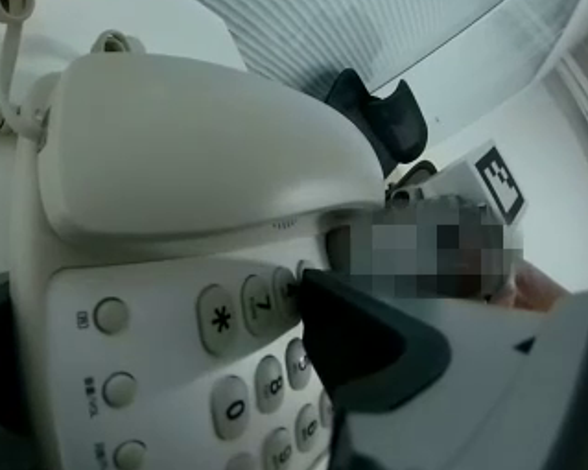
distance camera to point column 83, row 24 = 0.119m
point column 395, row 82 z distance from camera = 1.028m
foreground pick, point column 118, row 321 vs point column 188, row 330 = point column 118, row 321
